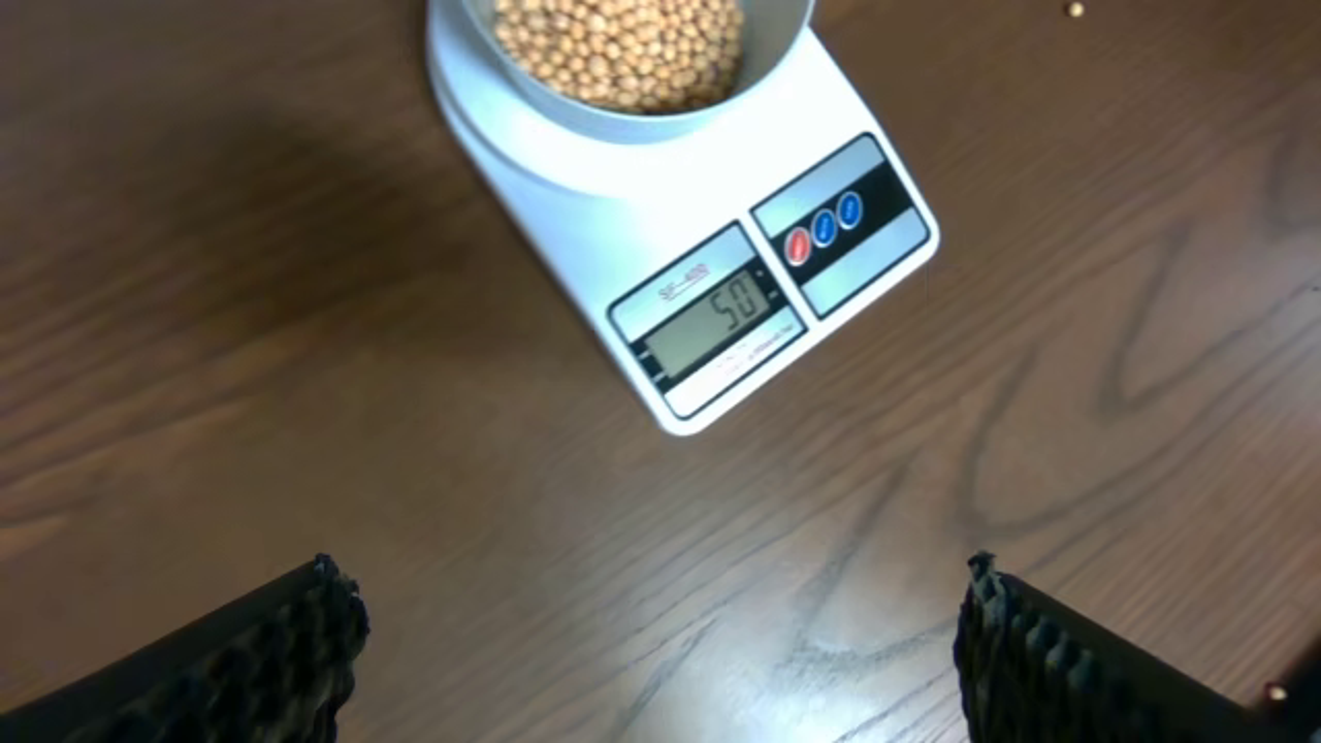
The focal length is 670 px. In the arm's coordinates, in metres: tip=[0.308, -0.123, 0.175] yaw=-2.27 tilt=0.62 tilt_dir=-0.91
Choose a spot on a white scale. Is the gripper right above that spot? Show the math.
White scale: pixel (727, 236)
Spot straight below the gripper: (592, 519)
Gap right in the image ≈ 0.050 m
Gap up in the image ≈ 0.115 m
Image right, in the arm's axes = (cos(yaw), sin(yaw)) = (cos(-2.27), sin(-2.27)) = (-0.644, -0.765)
Image up, in the arm's axes = (-sin(yaw), cos(yaw)) = (0.765, -0.644)
Move = gap right × image right + gap up × image up = 0.050 × (-0.644, -0.765) + 0.115 × (0.765, -0.644) = (0.056, -0.112) m
Goal = tip + move = (0.308, -0.123) + (0.056, -0.112) = (0.364, -0.235) m
Distance to move = √(0.056² + (-0.112)²) = 0.125 m
Lined up (within 0.02 m)? 0.125 ≥ 0.02, so no
